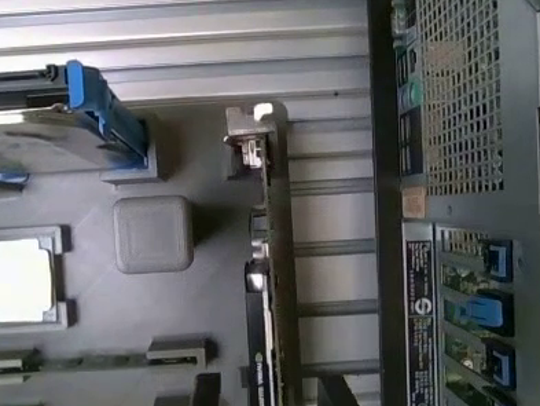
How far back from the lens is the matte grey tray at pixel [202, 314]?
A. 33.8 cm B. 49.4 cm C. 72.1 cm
A. 33.8 cm

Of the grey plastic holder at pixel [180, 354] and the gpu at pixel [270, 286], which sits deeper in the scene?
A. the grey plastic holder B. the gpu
A. the grey plastic holder

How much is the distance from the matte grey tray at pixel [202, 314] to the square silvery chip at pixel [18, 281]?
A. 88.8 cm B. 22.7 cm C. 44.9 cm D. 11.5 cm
D. 11.5 cm

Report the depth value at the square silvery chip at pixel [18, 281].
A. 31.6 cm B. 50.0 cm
A. 31.6 cm

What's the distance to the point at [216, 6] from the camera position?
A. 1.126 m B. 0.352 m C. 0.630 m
B. 0.352 m

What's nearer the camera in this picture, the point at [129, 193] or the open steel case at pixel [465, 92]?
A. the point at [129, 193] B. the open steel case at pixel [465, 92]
B. the open steel case at pixel [465, 92]

